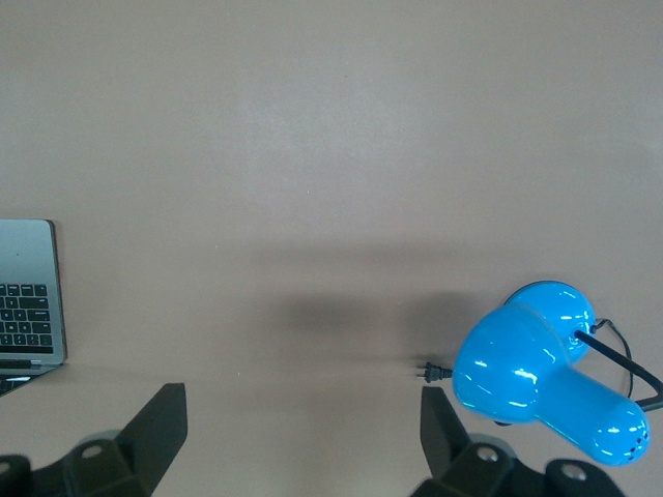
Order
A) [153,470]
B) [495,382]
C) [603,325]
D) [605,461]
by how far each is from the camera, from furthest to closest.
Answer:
1. [603,325]
2. [495,382]
3. [605,461]
4. [153,470]

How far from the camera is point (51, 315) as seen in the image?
1.861 feet

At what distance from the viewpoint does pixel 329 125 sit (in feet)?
1.757

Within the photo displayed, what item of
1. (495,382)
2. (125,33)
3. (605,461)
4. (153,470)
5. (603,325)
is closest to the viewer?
(153,470)

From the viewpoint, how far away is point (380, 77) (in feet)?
1.724

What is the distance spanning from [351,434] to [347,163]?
0.405 metres

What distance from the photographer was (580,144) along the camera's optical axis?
0.541 metres

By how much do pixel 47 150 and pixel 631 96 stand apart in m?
0.790

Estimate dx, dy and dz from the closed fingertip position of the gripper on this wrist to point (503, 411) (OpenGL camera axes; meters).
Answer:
(0.161, -0.083, -0.187)

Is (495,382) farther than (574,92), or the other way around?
(574,92)

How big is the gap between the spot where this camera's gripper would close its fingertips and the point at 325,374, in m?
0.448

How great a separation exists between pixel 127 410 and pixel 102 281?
0.663 ft

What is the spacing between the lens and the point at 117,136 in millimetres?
536

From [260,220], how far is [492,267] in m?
0.334

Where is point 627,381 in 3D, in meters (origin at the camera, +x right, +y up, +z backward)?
(0.446, -0.200, -0.604)

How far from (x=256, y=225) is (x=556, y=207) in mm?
419

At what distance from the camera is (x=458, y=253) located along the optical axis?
1.854ft

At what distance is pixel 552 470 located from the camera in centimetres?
9.7

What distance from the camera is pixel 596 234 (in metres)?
0.562

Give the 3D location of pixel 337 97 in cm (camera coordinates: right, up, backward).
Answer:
(0.4, 20.2, -53.0)

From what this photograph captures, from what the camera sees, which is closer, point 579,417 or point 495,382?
point 579,417

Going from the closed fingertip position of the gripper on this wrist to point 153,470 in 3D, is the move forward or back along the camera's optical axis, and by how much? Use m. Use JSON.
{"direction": "back", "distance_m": 0.040}

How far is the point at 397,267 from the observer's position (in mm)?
568

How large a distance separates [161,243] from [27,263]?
18.9 centimetres

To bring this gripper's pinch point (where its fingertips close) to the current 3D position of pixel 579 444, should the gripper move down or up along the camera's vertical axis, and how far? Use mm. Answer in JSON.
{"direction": "down", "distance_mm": 87}

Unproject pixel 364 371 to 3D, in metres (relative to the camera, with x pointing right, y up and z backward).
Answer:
(0.044, -0.179, -0.593)

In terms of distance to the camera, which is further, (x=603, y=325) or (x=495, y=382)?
(x=603, y=325)
